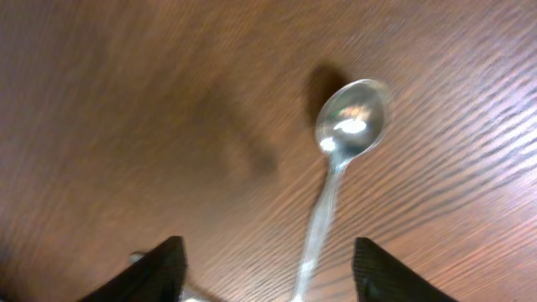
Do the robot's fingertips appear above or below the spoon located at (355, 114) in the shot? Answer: below
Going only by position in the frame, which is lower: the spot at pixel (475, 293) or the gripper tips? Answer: the spot at pixel (475, 293)
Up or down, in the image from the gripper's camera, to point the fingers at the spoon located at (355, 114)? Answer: up
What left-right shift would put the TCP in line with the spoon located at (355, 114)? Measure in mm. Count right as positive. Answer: +39
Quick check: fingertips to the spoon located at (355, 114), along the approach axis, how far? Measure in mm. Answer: 45
